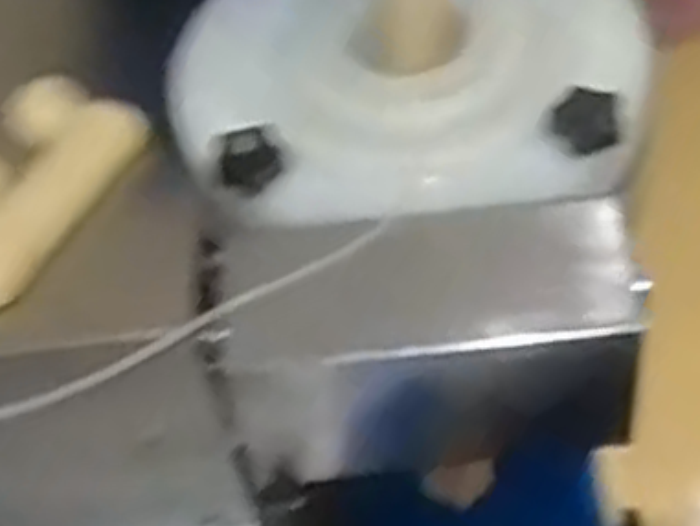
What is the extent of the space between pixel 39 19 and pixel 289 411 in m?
0.342

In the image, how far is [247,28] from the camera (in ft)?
2.460

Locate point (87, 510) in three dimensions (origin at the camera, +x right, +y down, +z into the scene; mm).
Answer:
(-156, 147, 781)

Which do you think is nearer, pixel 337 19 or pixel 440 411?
pixel 440 411

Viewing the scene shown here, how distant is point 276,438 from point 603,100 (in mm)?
244

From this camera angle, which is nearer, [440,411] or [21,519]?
[440,411]

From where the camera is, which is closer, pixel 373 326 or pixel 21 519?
pixel 373 326

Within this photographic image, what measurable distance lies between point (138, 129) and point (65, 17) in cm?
17.0

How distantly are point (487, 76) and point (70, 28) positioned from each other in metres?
0.300

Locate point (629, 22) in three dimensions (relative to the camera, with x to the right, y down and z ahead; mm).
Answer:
(160, -137, 730)

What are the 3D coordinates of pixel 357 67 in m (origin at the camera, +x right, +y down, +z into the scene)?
(0.004, -0.108, 0.714)

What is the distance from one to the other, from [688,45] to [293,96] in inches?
62.55

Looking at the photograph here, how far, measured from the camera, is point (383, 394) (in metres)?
0.649

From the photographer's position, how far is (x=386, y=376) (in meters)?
0.638

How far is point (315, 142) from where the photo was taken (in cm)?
68.2

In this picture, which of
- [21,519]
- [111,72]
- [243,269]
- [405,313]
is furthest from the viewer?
[111,72]

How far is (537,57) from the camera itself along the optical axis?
71.4 centimetres

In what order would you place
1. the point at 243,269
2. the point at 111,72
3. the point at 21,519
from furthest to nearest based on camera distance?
the point at 111,72, the point at 21,519, the point at 243,269

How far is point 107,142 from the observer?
0.712 metres

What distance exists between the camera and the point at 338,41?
72.5cm

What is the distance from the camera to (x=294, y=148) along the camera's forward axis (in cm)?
68.1

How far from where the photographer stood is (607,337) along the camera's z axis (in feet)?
1.944

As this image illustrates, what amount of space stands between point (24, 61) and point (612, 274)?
436 millimetres
